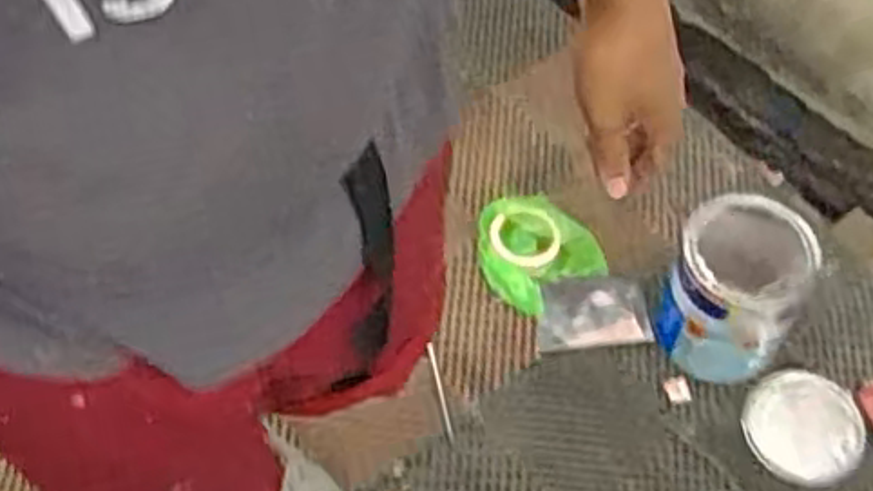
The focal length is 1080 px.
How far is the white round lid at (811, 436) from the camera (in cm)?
144.3
